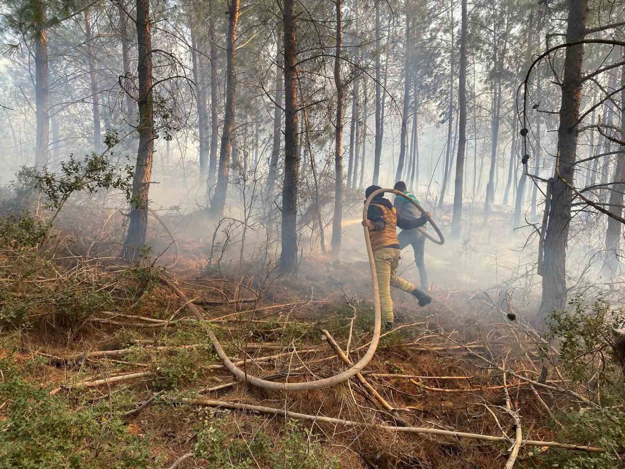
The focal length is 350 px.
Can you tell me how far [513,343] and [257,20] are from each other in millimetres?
11945

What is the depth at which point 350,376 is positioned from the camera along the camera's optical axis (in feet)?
9.27

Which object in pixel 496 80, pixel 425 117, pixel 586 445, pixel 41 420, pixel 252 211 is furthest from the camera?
pixel 425 117

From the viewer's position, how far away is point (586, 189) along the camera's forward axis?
14.7ft

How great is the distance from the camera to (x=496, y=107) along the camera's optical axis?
20.4 metres

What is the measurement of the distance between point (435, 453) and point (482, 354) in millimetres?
2187

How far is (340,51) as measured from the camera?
32.9ft

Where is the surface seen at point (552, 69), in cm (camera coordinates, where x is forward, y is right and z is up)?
(263, 182, 125)

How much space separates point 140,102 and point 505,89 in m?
20.9

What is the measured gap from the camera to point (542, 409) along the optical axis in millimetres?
3203

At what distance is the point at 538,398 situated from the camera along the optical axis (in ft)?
10.5

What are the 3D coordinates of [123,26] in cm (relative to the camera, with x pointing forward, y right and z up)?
(696, -380, 417)

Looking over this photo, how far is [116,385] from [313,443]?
5.71 ft

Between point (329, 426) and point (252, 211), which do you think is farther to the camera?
point (252, 211)

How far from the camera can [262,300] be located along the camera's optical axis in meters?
5.80

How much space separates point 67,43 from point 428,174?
5043 cm

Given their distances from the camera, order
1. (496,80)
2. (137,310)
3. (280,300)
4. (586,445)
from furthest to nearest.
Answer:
(496,80)
(280,300)
(137,310)
(586,445)

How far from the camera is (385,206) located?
19.0ft

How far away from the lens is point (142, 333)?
3.88 meters

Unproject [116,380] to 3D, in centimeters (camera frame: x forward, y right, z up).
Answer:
(292, -165, -123)

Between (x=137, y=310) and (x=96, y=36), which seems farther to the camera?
(x=96, y=36)

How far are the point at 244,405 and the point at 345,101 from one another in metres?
9.95
